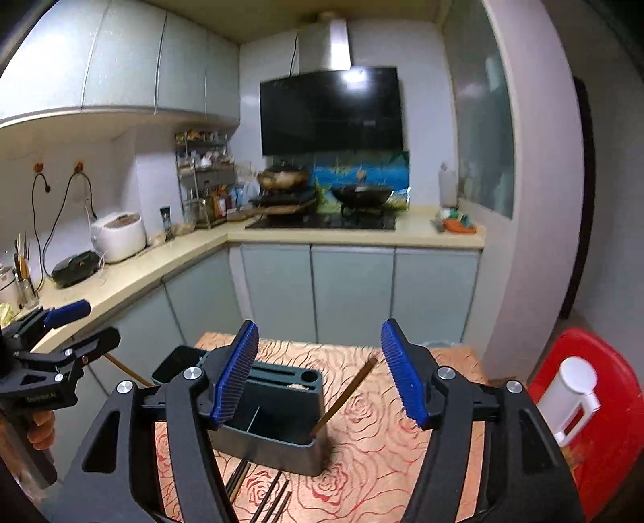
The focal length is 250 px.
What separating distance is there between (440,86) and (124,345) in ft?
6.51

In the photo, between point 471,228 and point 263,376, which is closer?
point 263,376

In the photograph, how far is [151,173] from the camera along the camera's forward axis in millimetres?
1032

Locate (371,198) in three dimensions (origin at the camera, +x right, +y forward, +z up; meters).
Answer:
(0.242, 1.126, 0.307)

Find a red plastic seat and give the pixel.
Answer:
[604, 435]

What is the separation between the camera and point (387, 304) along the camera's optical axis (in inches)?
42.66

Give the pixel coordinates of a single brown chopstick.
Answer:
(345, 398)

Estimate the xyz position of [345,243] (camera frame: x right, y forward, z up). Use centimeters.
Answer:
(10.4, 104.0, 8.8)

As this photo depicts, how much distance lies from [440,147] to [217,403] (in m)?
1.57

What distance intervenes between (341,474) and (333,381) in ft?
0.64

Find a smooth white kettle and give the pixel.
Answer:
(576,398)

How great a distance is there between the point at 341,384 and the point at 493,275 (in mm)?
717

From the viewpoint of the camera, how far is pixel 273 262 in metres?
1.16

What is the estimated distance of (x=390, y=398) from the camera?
14.80 inches

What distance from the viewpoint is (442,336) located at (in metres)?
1.07

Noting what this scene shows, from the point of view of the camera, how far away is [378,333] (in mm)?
1153

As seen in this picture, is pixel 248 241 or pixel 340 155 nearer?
pixel 248 241

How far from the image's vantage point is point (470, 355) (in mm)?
438

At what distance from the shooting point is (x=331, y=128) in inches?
49.47

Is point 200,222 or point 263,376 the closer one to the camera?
point 263,376
